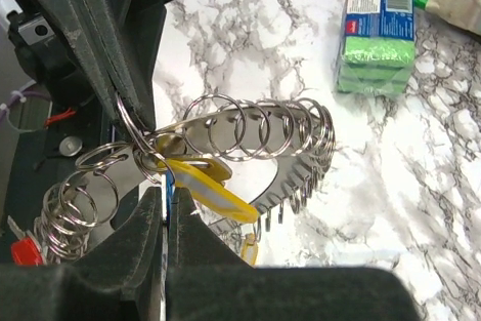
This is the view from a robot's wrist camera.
Find the left/right offset of the yellow key at (205, 188) relative to the tips of the gripper. [metres] Tell me briefly.
Answer:
It comes to 0.014m right.
Determine whether the green sponge pack is positioned to the right of the gripper in the frame. Reply YES or NO.
Answer:
YES
Along the approach axis only, how far from the fingertips to the green sponge pack in metres? Tell me briefly.
Answer:
0.281m from the fingertips.
What's the remaining forward stroke to the yellow key at (205, 188) in metres? Tell me briefly.
Answer:
The yellow key at (205, 188) is 0.010m ahead.
